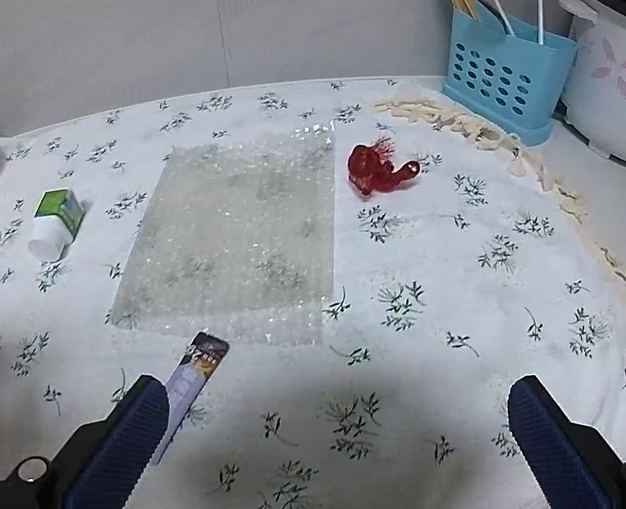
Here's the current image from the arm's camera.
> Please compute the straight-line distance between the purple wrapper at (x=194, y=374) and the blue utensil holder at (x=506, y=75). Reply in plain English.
Straight line: 44.7 centimeters.
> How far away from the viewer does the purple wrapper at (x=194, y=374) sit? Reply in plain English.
Roughly 27.9 centimeters from the viewpoint.
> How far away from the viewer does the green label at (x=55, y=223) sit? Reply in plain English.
I'd estimate 34.9 centimeters.
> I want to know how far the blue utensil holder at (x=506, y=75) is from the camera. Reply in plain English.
42.5 centimeters.
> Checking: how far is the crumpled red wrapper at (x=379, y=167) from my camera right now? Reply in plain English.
Depth: 40.2 centimeters.
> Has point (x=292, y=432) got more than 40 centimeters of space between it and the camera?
no
